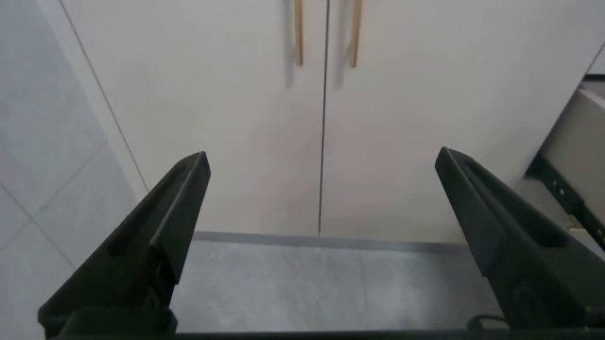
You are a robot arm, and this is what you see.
Operator: Quick one: depth of the surface at (11, 72)? Answer in inches.
Robot: 16.8
Operator: Quick one: depth of the surface at (590, 136)? Answer in inches.
Robot: 17.9
Operator: Quick one: depth of the surface at (216, 24)? Answer in inches.
Robot: 18.0
Operator: Quick one: depth of the surface at (139, 167)? Answer in inches.
Robot: 26.0
